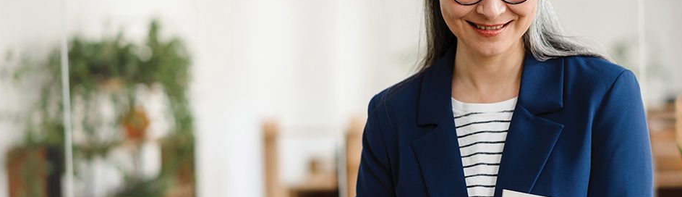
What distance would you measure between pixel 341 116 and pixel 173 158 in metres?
0.99

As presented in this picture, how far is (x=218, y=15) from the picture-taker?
5.24 meters

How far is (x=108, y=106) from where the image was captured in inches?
160

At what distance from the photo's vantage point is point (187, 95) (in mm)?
4682

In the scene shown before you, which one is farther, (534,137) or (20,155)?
(20,155)

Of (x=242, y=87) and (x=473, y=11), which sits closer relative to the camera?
(x=473, y=11)

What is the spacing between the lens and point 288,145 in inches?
192

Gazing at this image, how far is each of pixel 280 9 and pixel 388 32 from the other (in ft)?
3.00

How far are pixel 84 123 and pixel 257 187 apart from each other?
6.72 ft

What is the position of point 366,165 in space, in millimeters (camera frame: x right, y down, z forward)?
(37, 98, 1194)

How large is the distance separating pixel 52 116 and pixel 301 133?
191 centimetres

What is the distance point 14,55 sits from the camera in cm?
292

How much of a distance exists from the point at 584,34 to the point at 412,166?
2.24m

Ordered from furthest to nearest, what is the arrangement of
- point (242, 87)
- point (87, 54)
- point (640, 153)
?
point (242, 87)
point (87, 54)
point (640, 153)

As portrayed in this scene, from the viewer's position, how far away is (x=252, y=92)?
5222mm

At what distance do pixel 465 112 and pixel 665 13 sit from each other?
8.47 ft

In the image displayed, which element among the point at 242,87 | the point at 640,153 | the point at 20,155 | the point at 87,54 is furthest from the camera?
the point at 242,87

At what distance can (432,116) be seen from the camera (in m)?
1.11

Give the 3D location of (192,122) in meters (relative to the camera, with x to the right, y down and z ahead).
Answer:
(-0.85, 0.14, 4.67)

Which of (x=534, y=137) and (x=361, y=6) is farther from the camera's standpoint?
(x=361, y=6)

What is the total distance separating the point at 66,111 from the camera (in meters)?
3.19

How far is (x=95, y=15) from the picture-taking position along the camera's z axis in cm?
407

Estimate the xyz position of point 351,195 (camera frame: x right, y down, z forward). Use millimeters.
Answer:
(54, 514, 4295)
